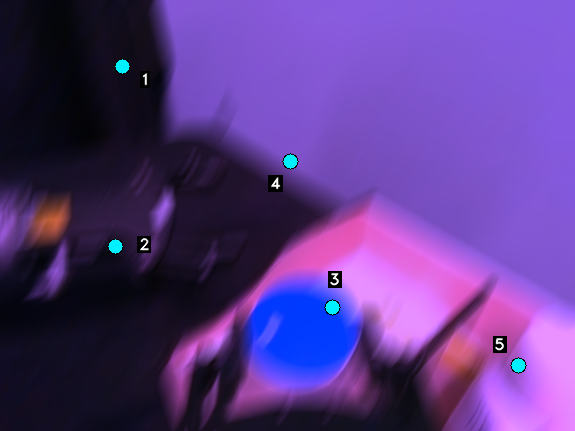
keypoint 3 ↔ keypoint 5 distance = 0.071 meters
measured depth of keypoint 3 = 0.154 meters
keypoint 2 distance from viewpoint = 0.259 meters
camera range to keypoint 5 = 0.127 meters
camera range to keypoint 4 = 0.593 meters
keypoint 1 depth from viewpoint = 0.763 meters
